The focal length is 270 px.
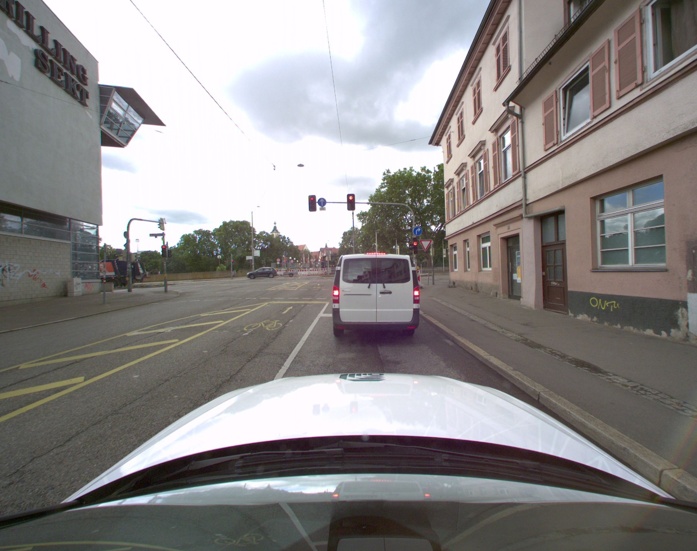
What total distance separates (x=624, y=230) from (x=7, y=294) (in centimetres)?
2409

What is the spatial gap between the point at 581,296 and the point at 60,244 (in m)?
25.4

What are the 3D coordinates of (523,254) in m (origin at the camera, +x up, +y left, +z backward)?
(0.75, -6.22, -9.40)

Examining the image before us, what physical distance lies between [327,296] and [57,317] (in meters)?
10.5

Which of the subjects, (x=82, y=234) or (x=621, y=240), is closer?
(x=621, y=240)

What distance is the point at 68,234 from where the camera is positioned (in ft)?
56.8

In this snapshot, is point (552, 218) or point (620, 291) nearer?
point (620, 291)

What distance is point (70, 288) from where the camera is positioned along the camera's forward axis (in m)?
17.0

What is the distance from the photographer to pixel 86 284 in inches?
742

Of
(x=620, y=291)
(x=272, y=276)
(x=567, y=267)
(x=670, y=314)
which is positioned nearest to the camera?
(x=670, y=314)

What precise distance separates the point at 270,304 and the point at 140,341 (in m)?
5.66

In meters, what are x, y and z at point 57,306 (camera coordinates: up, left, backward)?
(-1.41, 13.40, -13.10)

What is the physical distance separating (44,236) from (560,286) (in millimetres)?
24921

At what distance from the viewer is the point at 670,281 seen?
491cm

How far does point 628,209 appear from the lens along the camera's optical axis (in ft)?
18.9

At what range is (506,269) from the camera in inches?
435

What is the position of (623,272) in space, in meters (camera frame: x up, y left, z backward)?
(0.05, -6.11, -5.80)

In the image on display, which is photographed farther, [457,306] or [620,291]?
[457,306]

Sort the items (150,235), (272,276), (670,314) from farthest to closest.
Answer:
(272,276) → (150,235) → (670,314)

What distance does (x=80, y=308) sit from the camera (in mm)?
12555

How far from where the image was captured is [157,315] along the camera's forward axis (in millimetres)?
9973

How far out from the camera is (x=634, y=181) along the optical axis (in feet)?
18.0

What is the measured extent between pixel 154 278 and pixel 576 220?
52841 millimetres
